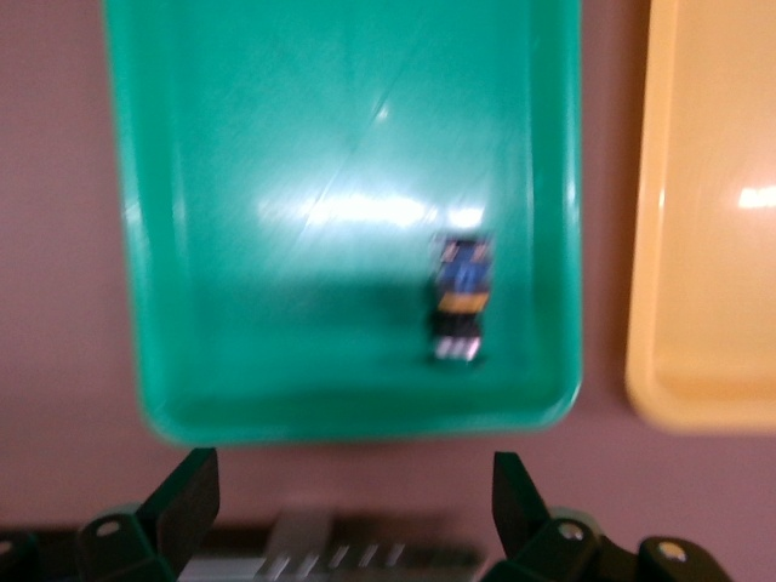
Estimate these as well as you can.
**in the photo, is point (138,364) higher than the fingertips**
Yes.

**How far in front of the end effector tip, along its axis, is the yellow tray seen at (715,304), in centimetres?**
Estimated 13.1 cm.

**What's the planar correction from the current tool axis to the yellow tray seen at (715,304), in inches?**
Go 8.5 in to the right and 1.5 in up.

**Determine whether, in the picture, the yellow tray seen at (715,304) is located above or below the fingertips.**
The yellow tray seen at (715,304) appears above the fingertips in the picture.

